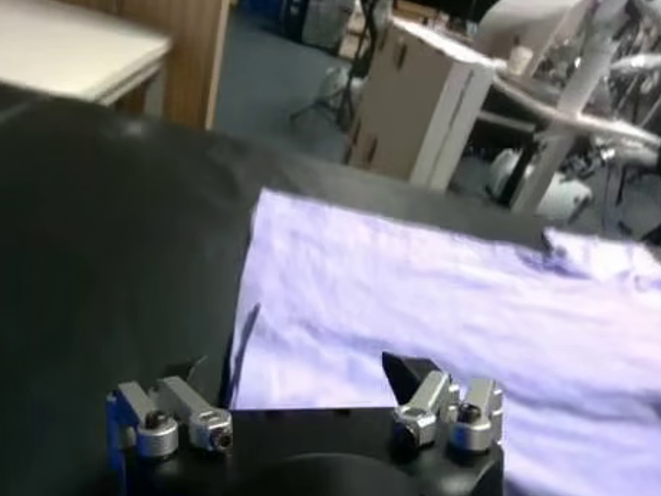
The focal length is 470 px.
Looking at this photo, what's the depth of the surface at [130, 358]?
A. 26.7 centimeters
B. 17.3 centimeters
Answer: A. 26.7 centimeters
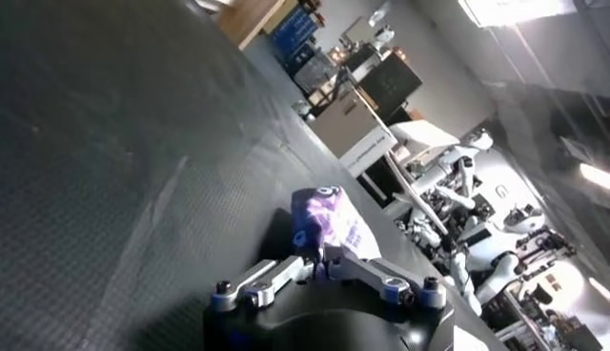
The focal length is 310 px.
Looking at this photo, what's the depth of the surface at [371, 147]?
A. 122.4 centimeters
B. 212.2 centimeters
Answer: A. 122.4 centimeters
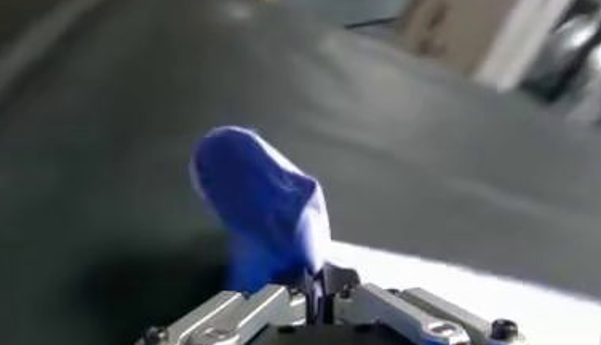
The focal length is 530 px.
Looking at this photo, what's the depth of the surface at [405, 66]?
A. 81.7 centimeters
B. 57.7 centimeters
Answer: B. 57.7 centimeters
